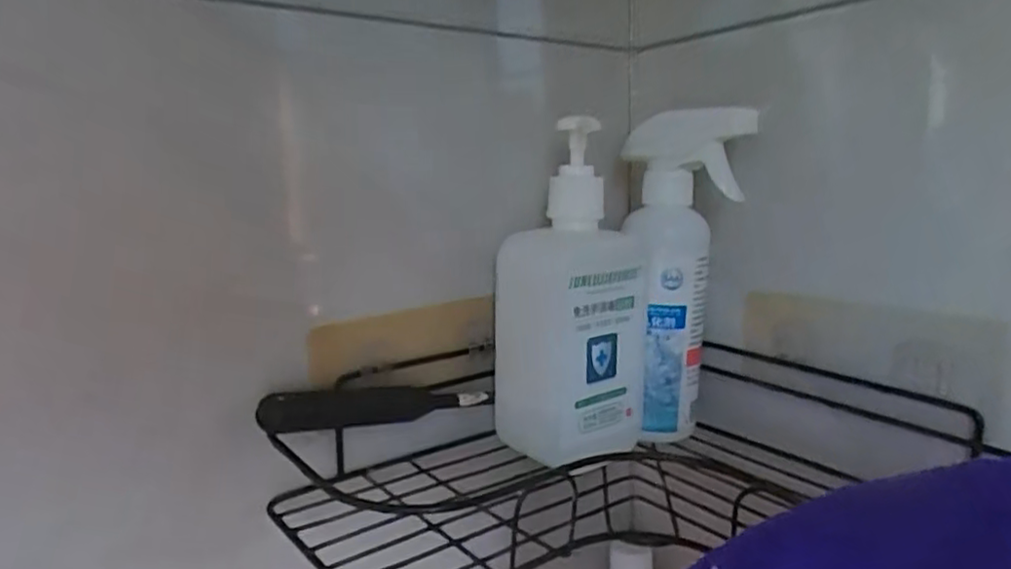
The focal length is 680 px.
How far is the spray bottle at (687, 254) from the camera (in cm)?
42.5
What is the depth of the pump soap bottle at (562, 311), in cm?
39.5
